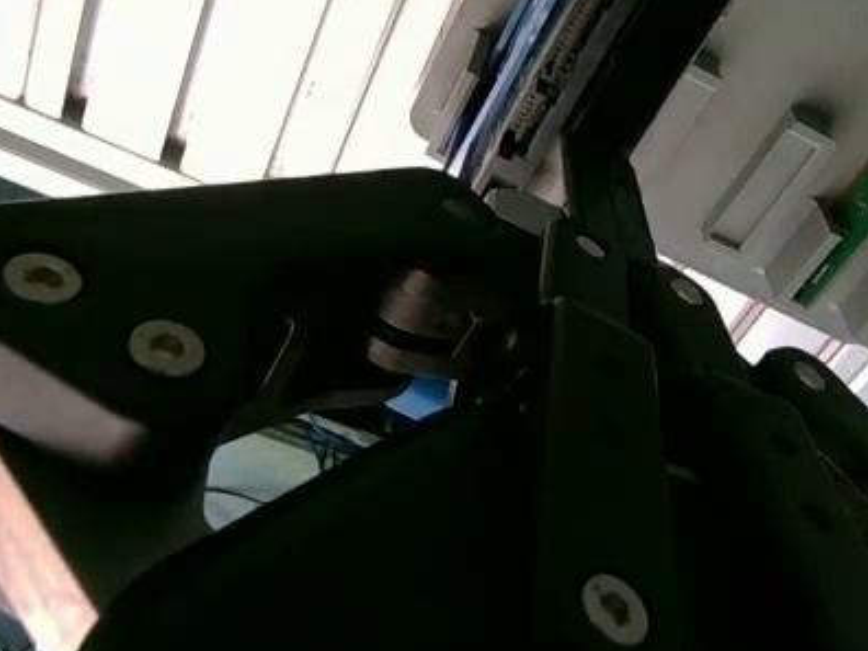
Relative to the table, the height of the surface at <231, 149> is 0 inches.
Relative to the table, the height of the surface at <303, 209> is 8 inches.
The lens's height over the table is 12 inches.
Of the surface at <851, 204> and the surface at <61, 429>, the surface at <851, 204> is lower.
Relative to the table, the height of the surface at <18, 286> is 9 inches.
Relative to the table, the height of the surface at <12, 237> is 9 inches.
